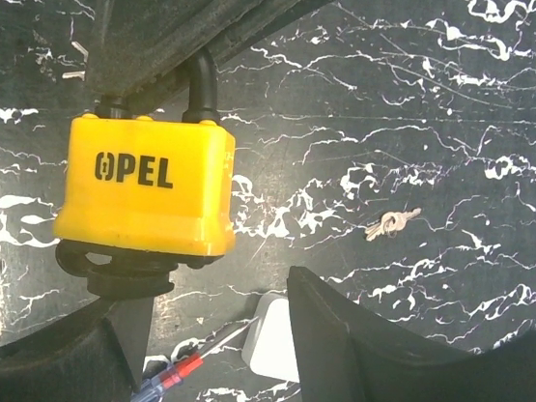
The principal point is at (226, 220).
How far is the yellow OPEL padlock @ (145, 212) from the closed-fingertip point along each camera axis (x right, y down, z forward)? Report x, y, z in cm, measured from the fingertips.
(-1.9, -2.1, -4.3)
